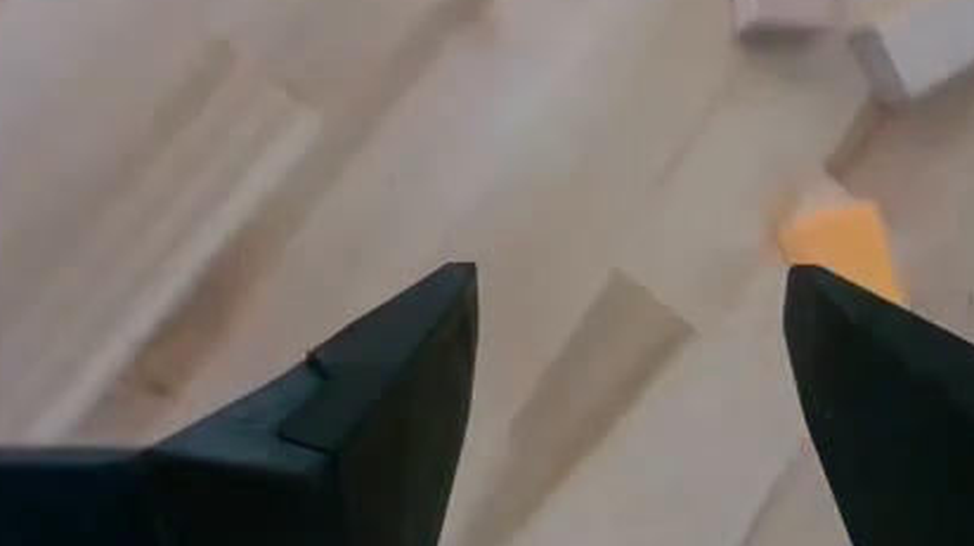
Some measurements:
[request] my fingertips and the orange block at x=842, y=239, less than 4 inches apart? Reply YES or NO.
[reply] NO
